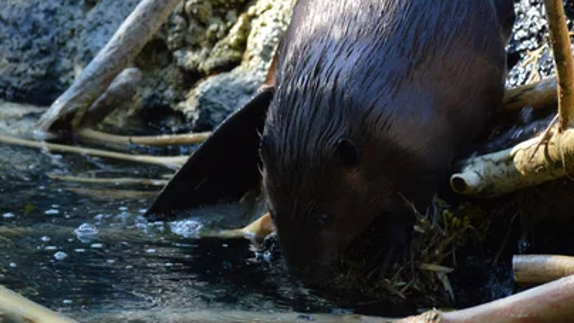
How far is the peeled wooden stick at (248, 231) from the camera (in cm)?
489.5
